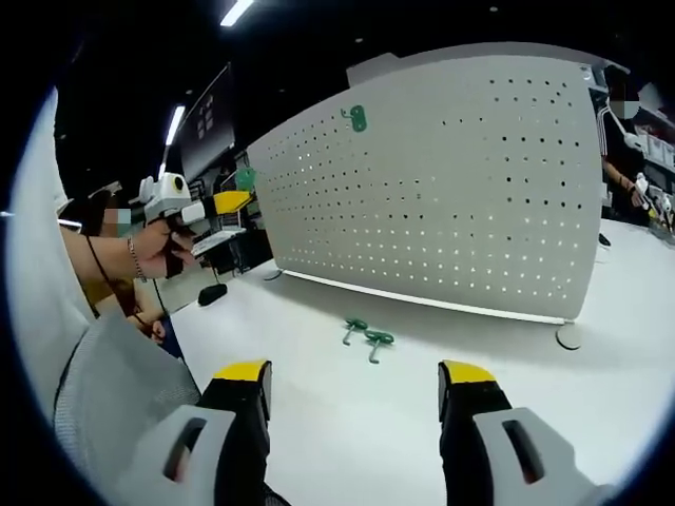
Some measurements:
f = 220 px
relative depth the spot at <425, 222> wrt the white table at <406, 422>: 13 centimetres.
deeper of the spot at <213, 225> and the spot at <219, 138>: The spot at <219, 138>.
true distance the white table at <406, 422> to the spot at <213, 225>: 34 centimetres.
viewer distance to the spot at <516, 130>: 18 centimetres.
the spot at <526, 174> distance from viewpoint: 19 centimetres.
